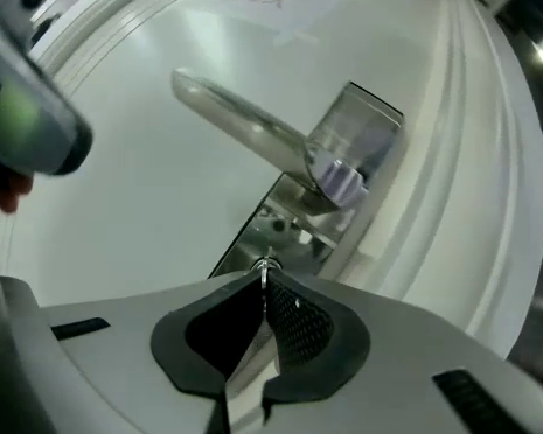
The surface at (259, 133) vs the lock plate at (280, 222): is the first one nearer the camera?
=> Yes.
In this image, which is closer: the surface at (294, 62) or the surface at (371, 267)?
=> The surface at (371, 267).
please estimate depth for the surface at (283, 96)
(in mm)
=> About 150mm.
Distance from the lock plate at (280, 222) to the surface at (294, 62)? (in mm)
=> About 179mm.
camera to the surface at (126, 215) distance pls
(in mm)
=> About 152mm.
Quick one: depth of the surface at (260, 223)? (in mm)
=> About 134mm.
